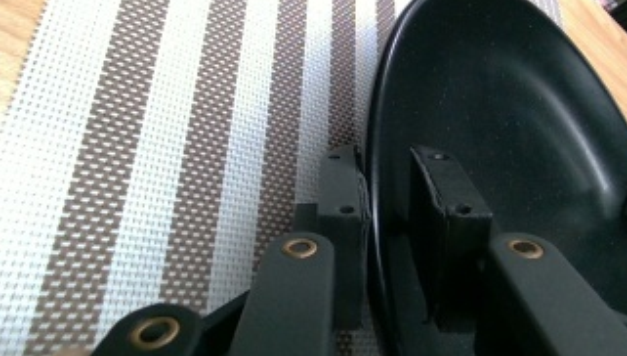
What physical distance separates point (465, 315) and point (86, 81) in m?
0.10

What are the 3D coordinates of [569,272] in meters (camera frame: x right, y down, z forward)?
(0.039, 0.014, 0.061)

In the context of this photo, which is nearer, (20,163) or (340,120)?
(20,163)

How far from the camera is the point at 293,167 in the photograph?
0.434 ft

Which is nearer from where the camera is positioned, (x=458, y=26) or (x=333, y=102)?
(x=333, y=102)

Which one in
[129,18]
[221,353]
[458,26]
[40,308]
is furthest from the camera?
[458,26]

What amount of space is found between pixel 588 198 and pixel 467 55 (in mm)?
100

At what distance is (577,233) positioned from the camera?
7.56 inches

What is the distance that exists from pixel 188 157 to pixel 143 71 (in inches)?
1.00

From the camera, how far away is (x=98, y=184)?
0.10m

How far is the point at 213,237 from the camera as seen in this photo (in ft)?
0.37

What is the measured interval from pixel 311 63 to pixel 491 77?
94 mm

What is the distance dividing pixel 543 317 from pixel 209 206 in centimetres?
8.4

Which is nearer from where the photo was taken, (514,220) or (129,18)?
(129,18)

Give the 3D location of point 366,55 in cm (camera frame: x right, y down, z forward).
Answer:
(2.1, -4.8, 16.4)

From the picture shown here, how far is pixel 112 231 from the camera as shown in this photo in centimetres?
10.0

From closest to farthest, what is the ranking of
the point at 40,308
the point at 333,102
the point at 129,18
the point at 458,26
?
1. the point at 40,308
2. the point at 129,18
3. the point at 333,102
4. the point at 458,26

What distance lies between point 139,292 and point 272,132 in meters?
0.06

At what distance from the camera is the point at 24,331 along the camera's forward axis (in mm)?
88

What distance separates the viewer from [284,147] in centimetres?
13.2

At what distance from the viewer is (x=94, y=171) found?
101 mm

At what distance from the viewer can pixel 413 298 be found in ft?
0.32

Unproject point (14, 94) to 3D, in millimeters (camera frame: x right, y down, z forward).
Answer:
(-65, -18, 97)
